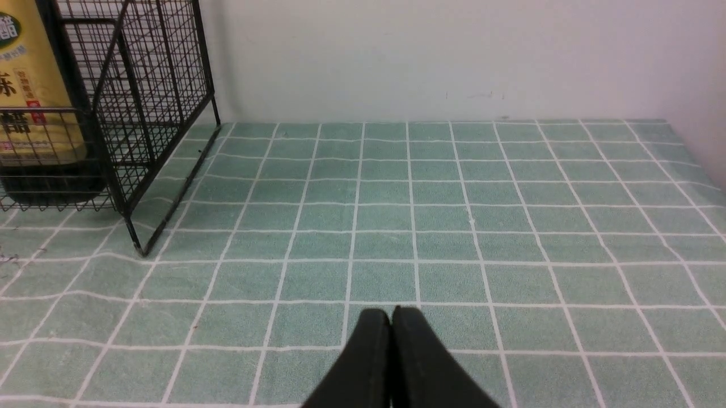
**Question:** What's the distance from my viewpoint to the spot at pixel (560, 347)? Tell me briefly.
**Answer:** 31.4 cm or so.

**Question:** Depth check: is the spot at pixel (267, 118) in front of the spot at pixel (422, 281) from the camera's point of view?
**Answer:** no

**Question:** Find the depth of the spot at pixel (671, 30). Tell me briefly.
**Answer:** Roughly 51.9 cm.

